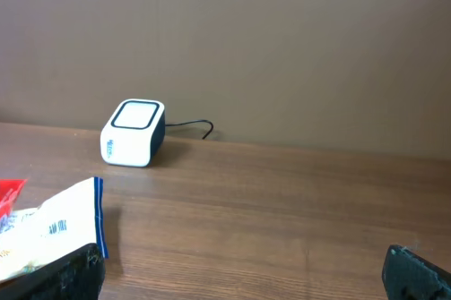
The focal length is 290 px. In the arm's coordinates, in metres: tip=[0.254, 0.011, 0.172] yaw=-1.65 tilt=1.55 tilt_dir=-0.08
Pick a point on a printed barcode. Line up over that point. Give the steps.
Printed barcode: at (58, 227)
Where the gripper would land: below the picture
Gap right in the picture ≈ -0.185 m
Gap up in the picture ≈ 0.164 m
Picture right, in the arm's axes = (cos(yaw), sin(yaw)) = (cos(-1.65), sin(-1.65)) = (-0.079, -0.997)
Picture up, in the arm's axes = (-sin(yaw), cos(yaw)) = (0.997, -0.079)
Move = gap right × picture right + gap up × picture up = -0.185 × (-0.079, -0.997) + 0.164 × (0.997, -0.079) = (0.178, 0.171) m
Goal = tip + move = (0.254, 0.011) + (0.178, 0.171) = (0.432, 0.182) m
Distance to move = √(0.178² + 0.171²) = 0.247 m
Lined up already (within 0.02 m)? 0.247 ≥ 0.02, so no
